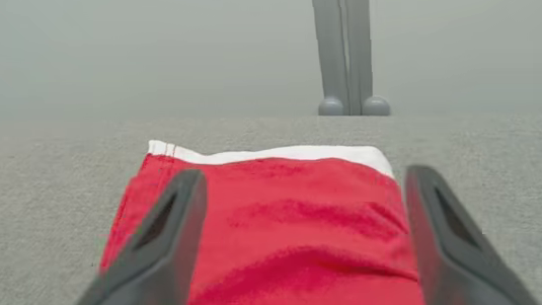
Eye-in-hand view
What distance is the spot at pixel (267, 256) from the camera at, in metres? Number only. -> 0.239
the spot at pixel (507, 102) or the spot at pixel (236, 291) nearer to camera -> spot at pixel (236, 291)
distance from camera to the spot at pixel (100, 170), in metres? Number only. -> 0.416
